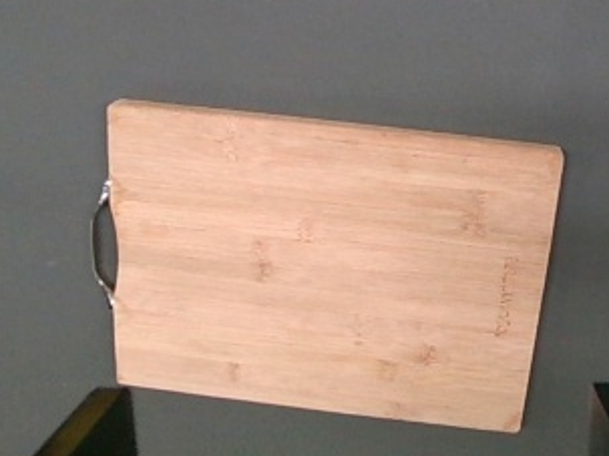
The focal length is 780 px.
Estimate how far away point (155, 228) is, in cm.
59.2
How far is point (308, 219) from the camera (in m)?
0.58
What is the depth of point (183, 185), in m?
0.58
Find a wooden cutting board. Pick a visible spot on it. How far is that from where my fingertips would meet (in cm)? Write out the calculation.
Where the fingertips would meet: at (365, 435), depth ≈ 16.4 cm
Wooden cutting board: at (316, 264), depth ≈ 59.1 cm
Ahead = object depth - fingertip depth = 59.1 - 16.4 = 42.7 cm
Right of the fingertips ≈ -6.3 cm
Down from the fingertips ≈ 3.1 cm
Straight-line distance = √(ahead² + right² + down²) = √(42.7² + (-6.3)² + 3.1²) = 43.3 cm
